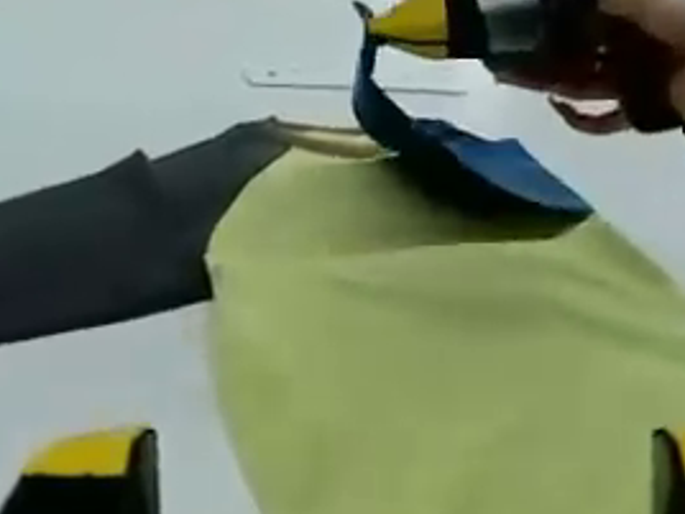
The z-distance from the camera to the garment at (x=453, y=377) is 27.4 cm.
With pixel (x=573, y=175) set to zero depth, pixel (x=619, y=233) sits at -10.6 cm.
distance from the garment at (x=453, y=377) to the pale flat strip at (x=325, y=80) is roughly 42.6 cm
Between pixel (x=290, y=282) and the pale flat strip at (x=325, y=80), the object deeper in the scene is the pale flat strip at (x=325, y=80).
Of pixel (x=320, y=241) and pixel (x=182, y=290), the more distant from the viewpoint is pixel (x=320, y=241).
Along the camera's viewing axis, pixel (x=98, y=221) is 31.9 cm out.
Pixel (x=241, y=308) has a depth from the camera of 27.9 cm.
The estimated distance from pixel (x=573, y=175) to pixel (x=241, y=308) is 40.2 cm.
